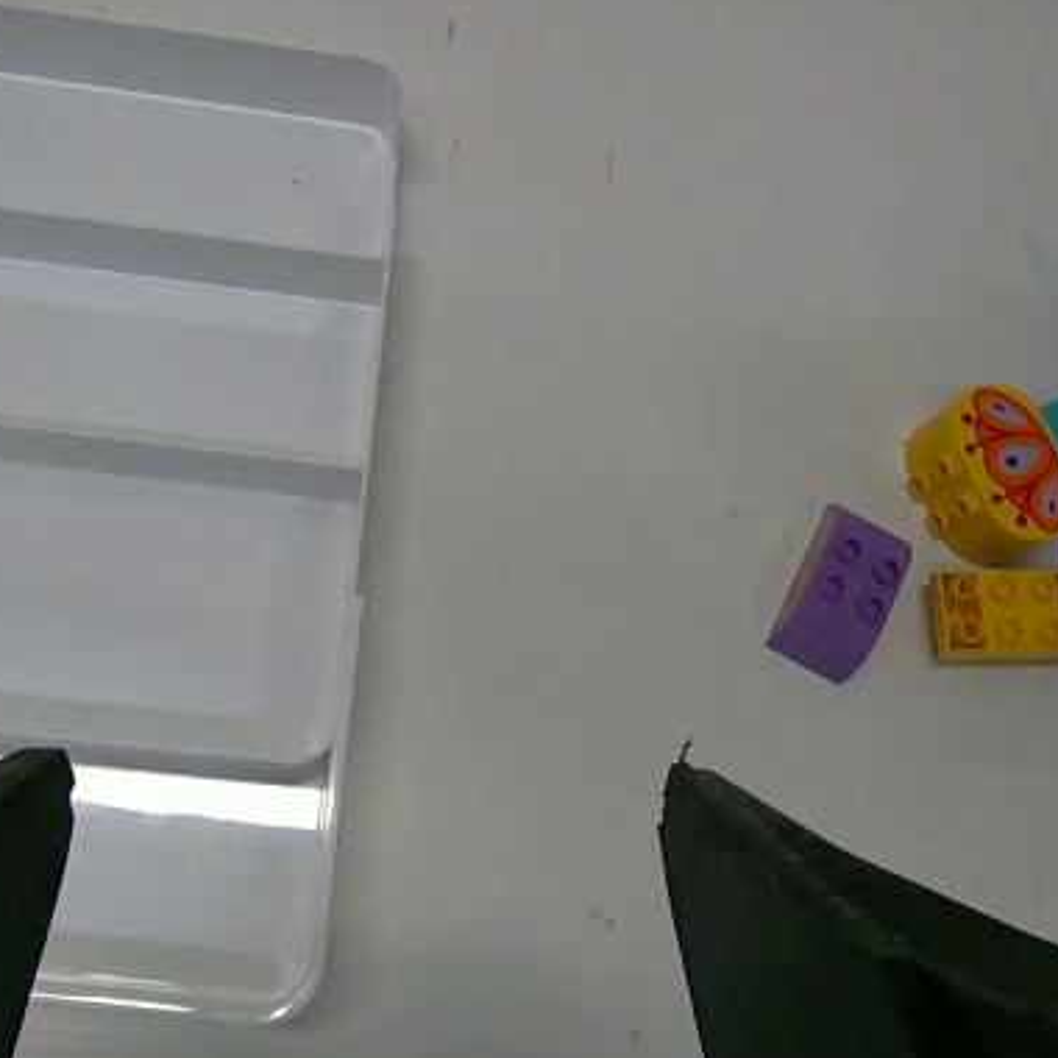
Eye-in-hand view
Would rotating the camera to the left push the yellow brick at (1020,611) further from the centre of view? Answer: Yes.
Which edge should a side-to-side scan start from, right or left, if the yellow brick at (1020,611) is meant to come after the purple brick at (839,602)? Answer: Left.
